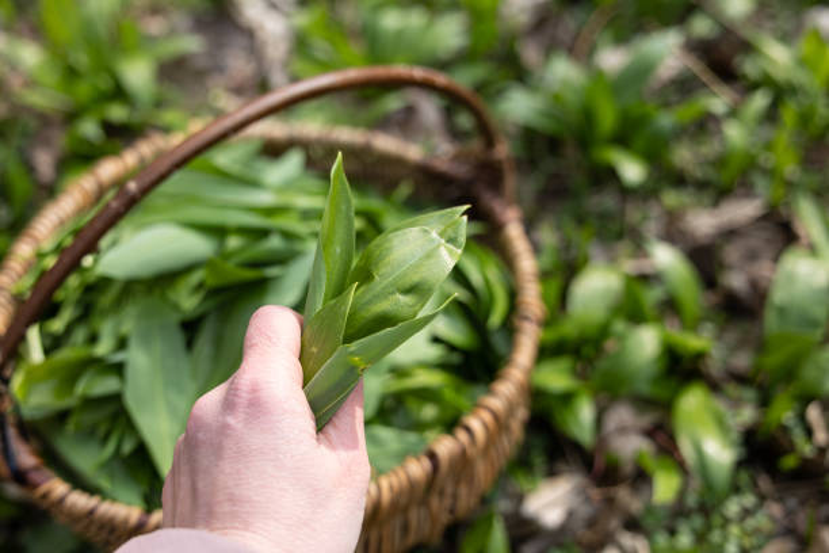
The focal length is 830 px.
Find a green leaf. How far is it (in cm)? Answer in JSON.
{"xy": [159, 380], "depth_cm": 56.1}
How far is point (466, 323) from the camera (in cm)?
66.5
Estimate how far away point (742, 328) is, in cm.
77.5
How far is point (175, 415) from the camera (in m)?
0.550
